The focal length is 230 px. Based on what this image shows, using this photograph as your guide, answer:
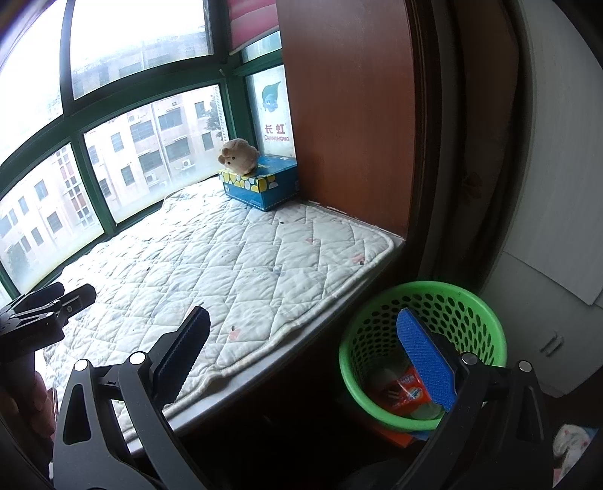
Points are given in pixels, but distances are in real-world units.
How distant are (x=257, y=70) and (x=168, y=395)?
0.902m

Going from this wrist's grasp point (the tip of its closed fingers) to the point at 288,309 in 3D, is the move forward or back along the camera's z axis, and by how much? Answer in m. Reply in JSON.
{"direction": "forward", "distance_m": 0.191}

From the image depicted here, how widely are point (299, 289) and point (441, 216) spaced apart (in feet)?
1.802

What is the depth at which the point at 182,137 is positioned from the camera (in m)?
0.741

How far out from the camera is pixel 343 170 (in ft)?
1.482

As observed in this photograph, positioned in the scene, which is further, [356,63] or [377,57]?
[356,63]

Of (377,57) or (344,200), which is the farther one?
(344,200)

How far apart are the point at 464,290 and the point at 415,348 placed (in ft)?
1.165

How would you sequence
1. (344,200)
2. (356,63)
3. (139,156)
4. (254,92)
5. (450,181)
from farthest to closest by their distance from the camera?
(254,92) → (139,156) → (450,181) → (344,200) → (356,63)

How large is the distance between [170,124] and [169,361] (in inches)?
35.72

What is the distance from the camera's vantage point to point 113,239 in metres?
0.608

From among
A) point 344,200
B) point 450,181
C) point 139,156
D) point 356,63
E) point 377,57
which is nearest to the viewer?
point 377,57

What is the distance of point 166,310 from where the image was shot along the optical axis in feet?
1.124

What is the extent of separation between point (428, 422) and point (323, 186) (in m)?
0.493

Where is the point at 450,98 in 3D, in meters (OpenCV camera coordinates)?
(0.359, -0.356, 0.400)

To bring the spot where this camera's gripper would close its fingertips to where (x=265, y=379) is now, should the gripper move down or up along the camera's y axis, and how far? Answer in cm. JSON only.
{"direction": "down", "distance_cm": 13.6}

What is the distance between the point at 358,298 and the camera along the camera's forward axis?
35.6 centimetres

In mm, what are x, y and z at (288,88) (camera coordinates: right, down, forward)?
(-33, -348, 436)

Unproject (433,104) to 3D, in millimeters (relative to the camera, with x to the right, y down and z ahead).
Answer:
(209, -223, 281)

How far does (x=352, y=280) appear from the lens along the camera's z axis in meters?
0.348

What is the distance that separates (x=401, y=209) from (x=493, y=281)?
0.405 metres

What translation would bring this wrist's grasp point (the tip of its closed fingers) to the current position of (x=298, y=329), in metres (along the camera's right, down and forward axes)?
(-0.008, 0.079, 0.170)

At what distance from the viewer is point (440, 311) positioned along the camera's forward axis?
0.385 meters

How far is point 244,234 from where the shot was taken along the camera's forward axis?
0.504 metres

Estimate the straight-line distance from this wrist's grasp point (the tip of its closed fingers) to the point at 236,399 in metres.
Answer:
0.203

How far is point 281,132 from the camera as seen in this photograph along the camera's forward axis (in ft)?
2.729

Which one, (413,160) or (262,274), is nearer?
(413,160)
